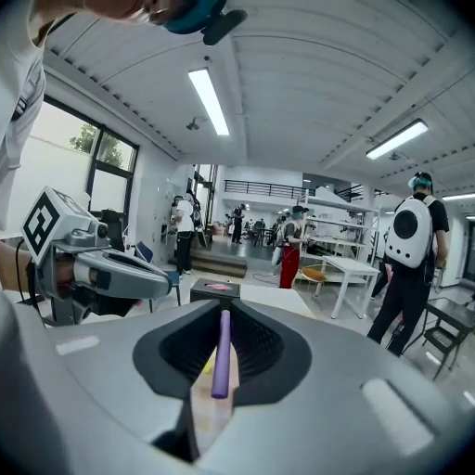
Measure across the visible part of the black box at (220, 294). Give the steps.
Physical span ≈ 19.5 cm
Endpoints: (191, 290), (239, 298)
Apparent span = √((239 - 191)² + (298 - 290)²) = 49 px
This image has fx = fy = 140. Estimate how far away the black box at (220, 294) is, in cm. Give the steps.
Distance = focal length · physical span / apparent span = 140 · 19.5 / 49 = 55.7 cm
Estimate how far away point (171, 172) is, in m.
3.413
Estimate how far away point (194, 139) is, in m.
2.686
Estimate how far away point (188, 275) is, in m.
2.702
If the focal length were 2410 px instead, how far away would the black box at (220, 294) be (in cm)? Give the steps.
Distance = focal length · physical span / apparent span = 2410 · 19.5 / 49 = 959.1 cm
